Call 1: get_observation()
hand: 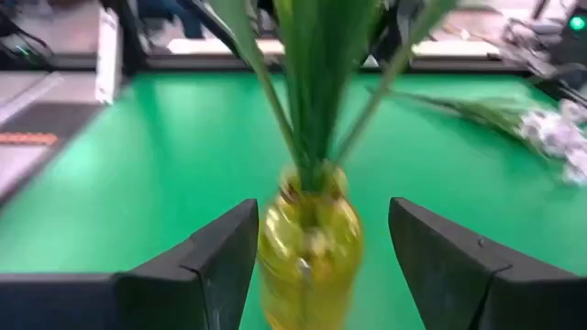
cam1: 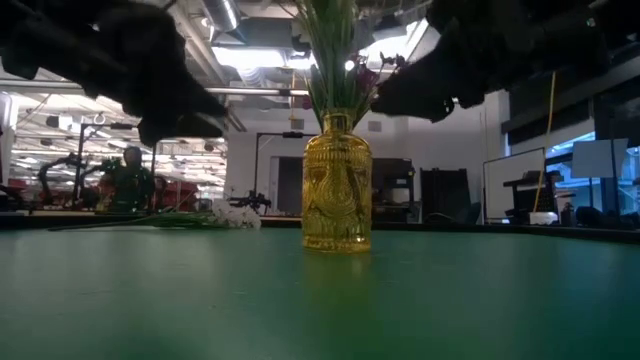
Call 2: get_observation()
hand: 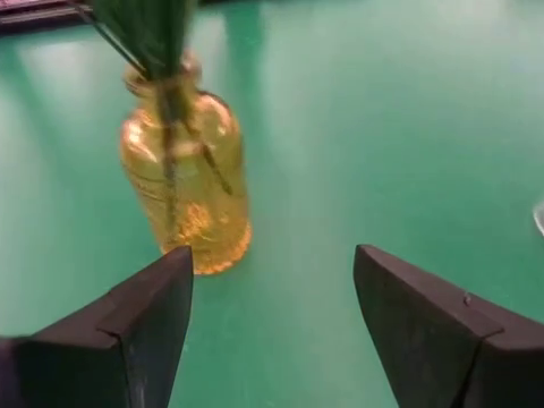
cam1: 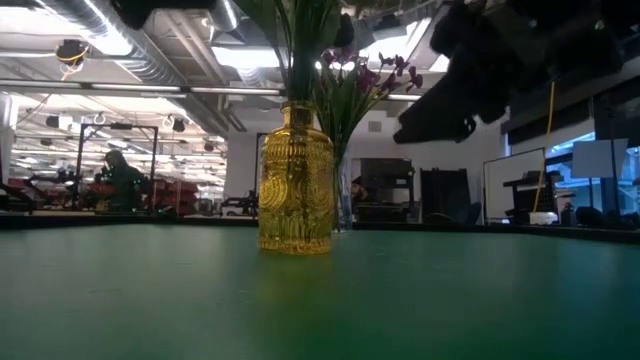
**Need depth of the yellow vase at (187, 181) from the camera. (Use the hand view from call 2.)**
Maybe 16.8 cm.

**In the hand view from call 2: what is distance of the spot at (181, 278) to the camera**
The spot at (181, 278) sits about 8.6 cm away.

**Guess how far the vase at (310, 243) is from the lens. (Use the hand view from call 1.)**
Looks like 13.8 cm.

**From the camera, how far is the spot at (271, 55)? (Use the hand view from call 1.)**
The depth is 59.5 cm.

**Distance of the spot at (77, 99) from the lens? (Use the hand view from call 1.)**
I'd estimate 50.8 cm.

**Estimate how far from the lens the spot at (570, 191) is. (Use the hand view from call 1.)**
The depth is 33.0 cm.

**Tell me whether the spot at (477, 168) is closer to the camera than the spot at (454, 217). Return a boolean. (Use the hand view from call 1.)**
False

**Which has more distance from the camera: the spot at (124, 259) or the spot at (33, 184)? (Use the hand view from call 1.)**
The spot at (33, 184) lies farther out.

